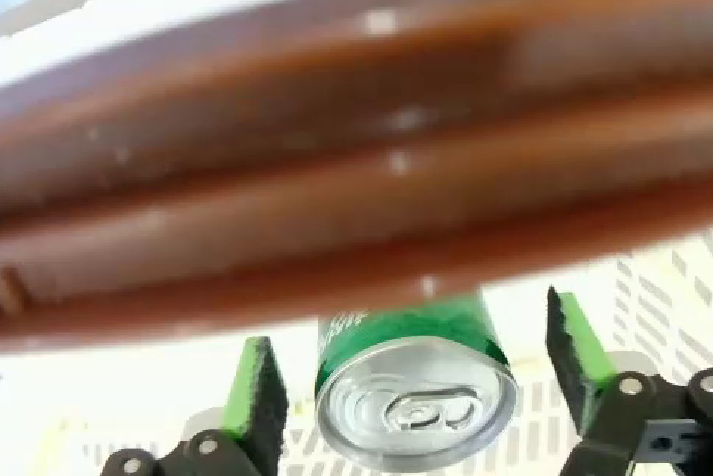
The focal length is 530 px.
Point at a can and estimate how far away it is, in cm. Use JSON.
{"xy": [414, 383], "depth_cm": 12.6}
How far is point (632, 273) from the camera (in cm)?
22.5
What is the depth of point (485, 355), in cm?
12.4
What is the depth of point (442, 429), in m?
0.134
